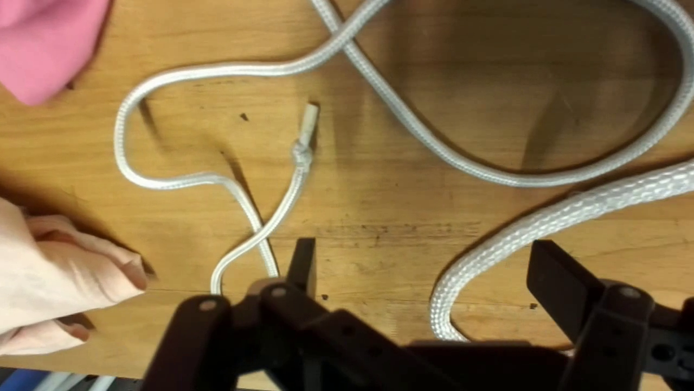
### Am I right that pixel (x=165, y=371) is closer to the camera than pixel (x=268, y=46), or not? Write 1 for yes and 0 for no.
1

### Determine whether pixel (x=277, y=269) is positioned at a distance of less than 20 centimeters from the camera. Write 1 for yes and 0 for no.
0

### Find the real distance, not the image one, between pixel (x=165, y=371) and pixel (x=58, y=64). Measure in cm.
17.5 centimeters

### Compare the depth of pixel (x=58, y=64) and pixel (x=586, y=18). Which is farther?
pixel (x=58, y=64)

